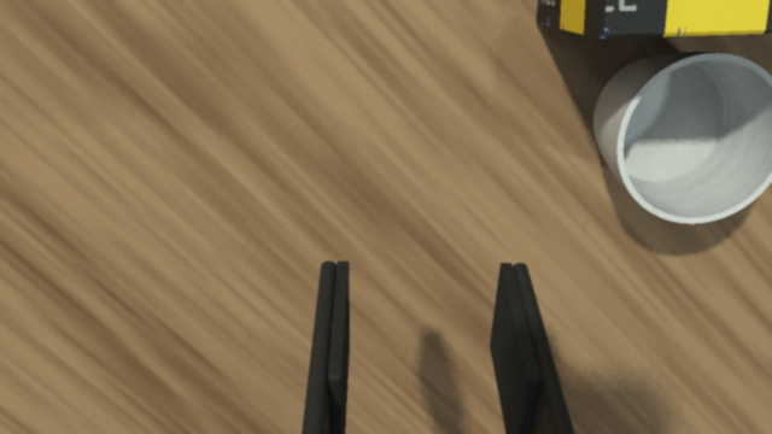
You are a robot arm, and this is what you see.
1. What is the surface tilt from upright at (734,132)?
~8 deg.
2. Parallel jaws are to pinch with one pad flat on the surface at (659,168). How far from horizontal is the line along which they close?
~90 deg.
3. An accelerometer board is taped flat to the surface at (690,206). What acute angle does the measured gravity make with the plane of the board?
~4 deg.
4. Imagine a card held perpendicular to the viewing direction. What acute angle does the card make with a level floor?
~18 deg.
